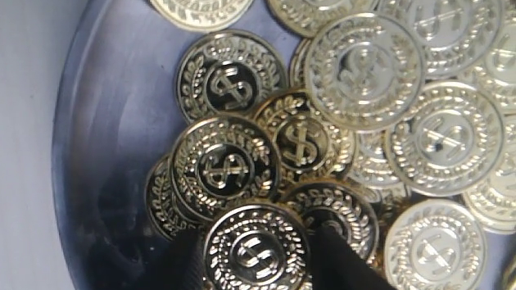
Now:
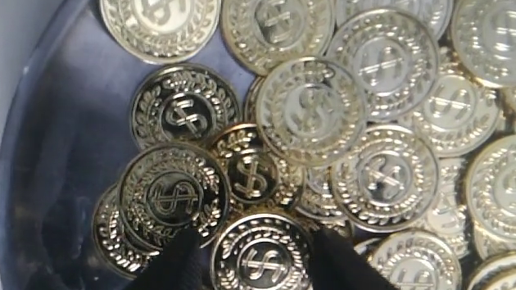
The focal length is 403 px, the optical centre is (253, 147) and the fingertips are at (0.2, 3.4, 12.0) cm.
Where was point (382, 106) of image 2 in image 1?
[441, 61]
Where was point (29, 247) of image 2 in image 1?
[87, 219]
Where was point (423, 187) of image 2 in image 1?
[487, 146]
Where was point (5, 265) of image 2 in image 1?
[66, 236]
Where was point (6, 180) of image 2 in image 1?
[61, 162]
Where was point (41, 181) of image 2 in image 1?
[94, 156]
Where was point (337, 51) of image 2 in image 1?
[388, 5]
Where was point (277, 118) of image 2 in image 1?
[327, 81]
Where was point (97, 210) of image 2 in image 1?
[149, 182]
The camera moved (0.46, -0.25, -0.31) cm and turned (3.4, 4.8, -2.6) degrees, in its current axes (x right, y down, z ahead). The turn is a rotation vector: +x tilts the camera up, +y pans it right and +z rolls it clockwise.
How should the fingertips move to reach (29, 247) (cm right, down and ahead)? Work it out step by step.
Match in image 1: (87, 219)
Lens distortion: small, but there's too little parallax to triangulate reliably
Depth ~ 11.5 cm
Right of the camera = (x - centre x) * depth / focal length = (29 - 253) * 11.5 / 403 = -6.4 cm
Down from the camera = (y - centre y) * depth / focal length = (247 - 147) * 11.5 / 403 = 2.9 cm
From the fingertips = (right, down, depth) - fingertips = (-6.4, 2.9, 11.5) - (0.2, 3.4, 12.0) = (-6.6, -0.5, -0.5) cm
Between the fingers? no
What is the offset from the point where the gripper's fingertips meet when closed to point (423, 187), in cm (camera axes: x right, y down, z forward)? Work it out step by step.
Match in image 1: (487, 146)
Lens distortion: small, but there's too little parallax to triangulate reliably
Depth ~ 12.7 cm
Right of the camera = (x - centre x) * depth / focal length = (423 - 253) * 12.7 / 403 = 5.4 cm
Down from the camera = (y - centre y) * depth / focal length = (187 - 147) * 12.7 / 403 = 1.3 cm
From the fingertips = (right, down, depth) - fingertips = (5.4, 1.3, 12.7) - (0.2, 3.4, 12.0) = (5.2, -2.1, 0.7) cm
Between the fingers? no
